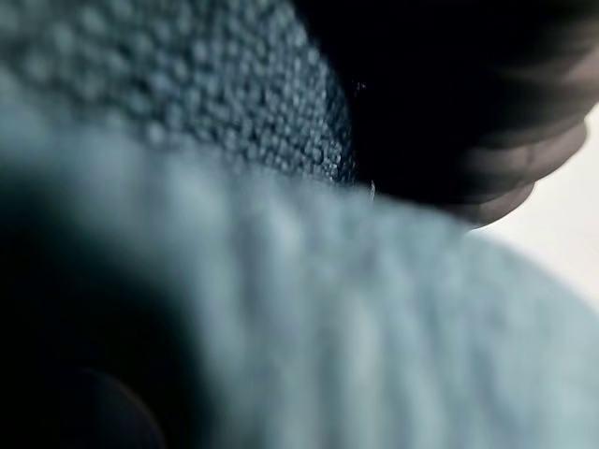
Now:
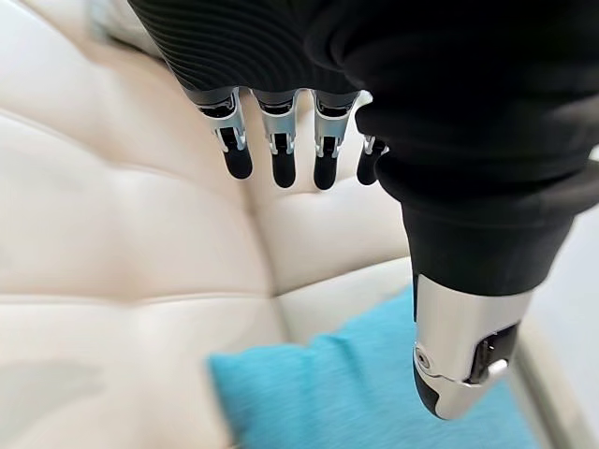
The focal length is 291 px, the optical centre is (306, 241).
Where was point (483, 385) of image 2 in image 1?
moved
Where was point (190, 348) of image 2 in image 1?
out of view
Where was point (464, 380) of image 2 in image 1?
moved
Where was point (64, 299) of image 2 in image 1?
out of view
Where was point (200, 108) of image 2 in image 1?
out of view
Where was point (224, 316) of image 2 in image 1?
out of view
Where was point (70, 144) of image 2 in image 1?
out of view
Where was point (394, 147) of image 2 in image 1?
on the gripper
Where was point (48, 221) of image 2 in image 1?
out of view
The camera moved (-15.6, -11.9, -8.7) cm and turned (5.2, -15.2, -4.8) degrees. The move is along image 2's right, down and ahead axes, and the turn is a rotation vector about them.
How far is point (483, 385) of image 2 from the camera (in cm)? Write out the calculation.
Match in image 1: it moved, so can't triangulate
Depth: about 9.1 cm
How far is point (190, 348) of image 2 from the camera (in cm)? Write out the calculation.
Match in image 1: out of view, so can't triangulate
Depth: about 34.5 cm
